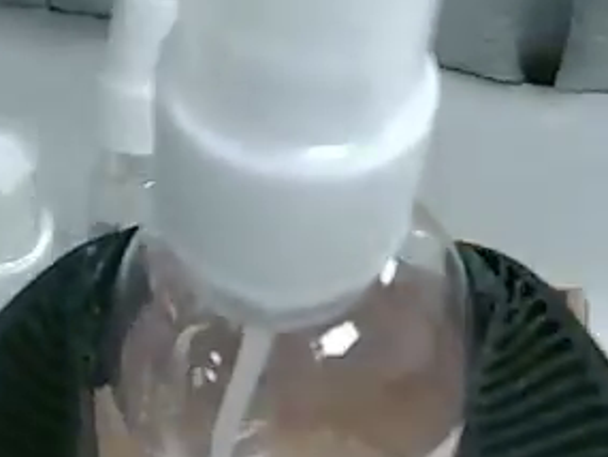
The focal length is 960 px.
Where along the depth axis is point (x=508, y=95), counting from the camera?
About 46.0 cm
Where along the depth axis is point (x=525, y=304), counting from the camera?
About 11.5 cm
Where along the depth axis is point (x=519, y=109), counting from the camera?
About 45.0 cm
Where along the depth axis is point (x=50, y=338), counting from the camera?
About 10.9 cm
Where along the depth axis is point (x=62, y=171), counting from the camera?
About 42.3 cm
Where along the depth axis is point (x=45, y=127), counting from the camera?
About 45.2 cm
